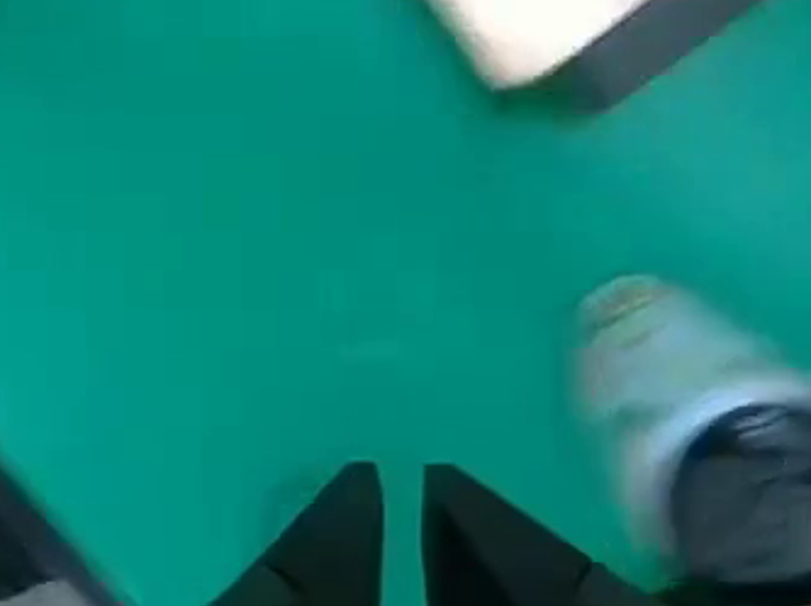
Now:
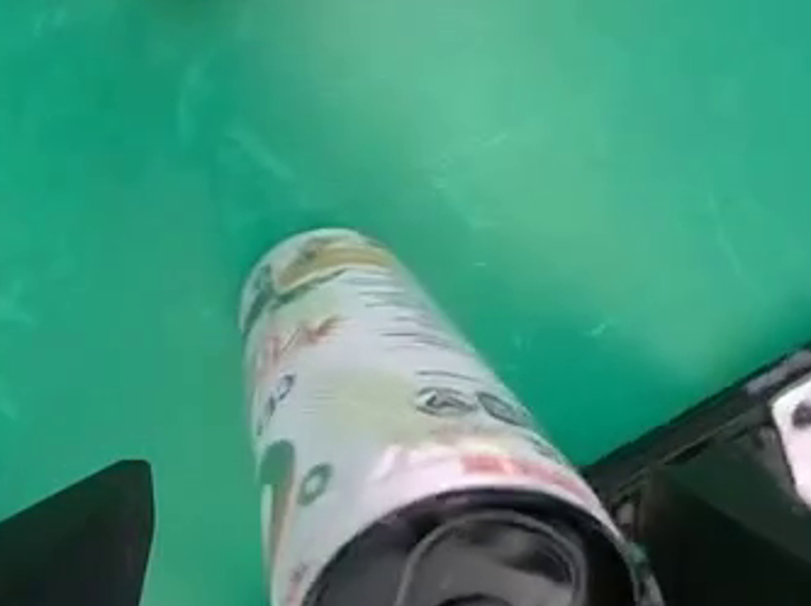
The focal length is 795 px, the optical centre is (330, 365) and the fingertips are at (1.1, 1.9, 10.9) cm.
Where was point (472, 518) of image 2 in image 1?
[758, 429]
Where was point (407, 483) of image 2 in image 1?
[707, 409]
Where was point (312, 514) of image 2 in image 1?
[649, 437]
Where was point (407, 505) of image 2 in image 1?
[714, 421]
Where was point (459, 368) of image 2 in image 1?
[739, 347]
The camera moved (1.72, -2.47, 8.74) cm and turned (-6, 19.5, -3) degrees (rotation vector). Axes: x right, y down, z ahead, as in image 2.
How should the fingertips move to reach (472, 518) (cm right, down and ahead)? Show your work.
Same point in image 1: (758, 429)
Lens distortion: small
Corrected for the turn = (758, 429) rotated by (6, -19.5, 3) degrees = (451, 356)
Shift in y = 356 − 518 = -162 px
Pixels from centre = 356 − 365 = -9 px
Depth = (focal length × move down − pixels from centre × move ahead) ÷ shift = (795 × (-2.47) − (-9) × 8.74) ÷ (-162) = (-1963.65 − (-78.66)) ÷ (-162) = -1884.99 ÷ (-162) = 11.6 cm
Right of the camera = (x − centre x) × depth ÷ focal length = (472 − 330) × 11.6 ÷ 795 = 2.1 cm
Down from the camera = (y − centre y) × depth ÷ focal length = (518 − 365) × 11.6 ÷ 795 = 2.2 cm
From the fingertips = (right, down, depth) − fingertips = (2.1, 2.2, 11.6) − (1.1, 1.9, 10.9) = (1.0, 0.3, 0.7) cm
If I closed now, would that point be between the fingertips? maybe
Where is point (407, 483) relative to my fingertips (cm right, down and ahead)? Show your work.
Same point in image 1: (707, 409)
Lens distortion: small
Corrected for the turn = (707, 409) rotated by (6, -19.5, 3) degrees = (411, 336)
Shift in y = 336 − 483 = -147 px
Pixels from centre = 336 − 365 = -29 px
Depth = (focal length × move down − pixels from centre × move ahead) ÷ shift = (795 × (-2.47) − (-29) × 8.74) ÷ (-147) = (-1963.65 − (-253.46)) ÷ (-147) = -1710.19 ÷ (-147) = 11.6 cm
Right of the camera = (x − centre x) × depth ÷ focal length = (407 − 330) × 11.6 ÷ 795 = 1.1 cm
Down from the camera = (y − centre y) × depth ÷ focal length = (483 − 365) × 11.6 ÷ 795 = 1.7 cm
From the fingertips = (right, down, depth) − fingertips = (1.1, 1.7, 11.6) − (1.1, 1.9, 10.9) = (0.0, -0.2, 0.7) cm
If I closed now, would that point be between the fingertips? maybe
